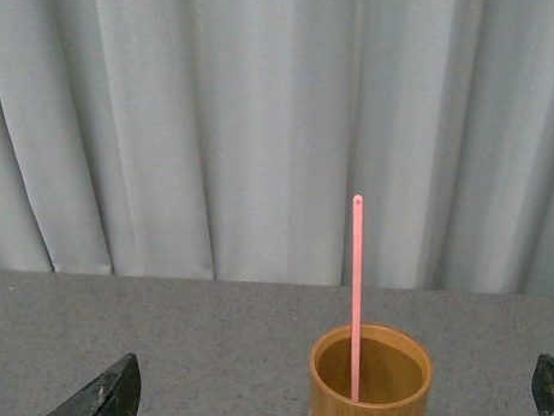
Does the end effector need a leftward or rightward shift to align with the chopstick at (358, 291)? right
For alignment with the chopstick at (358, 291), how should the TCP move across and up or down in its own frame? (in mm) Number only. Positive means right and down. (43, 126)
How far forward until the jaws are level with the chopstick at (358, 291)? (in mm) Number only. 215
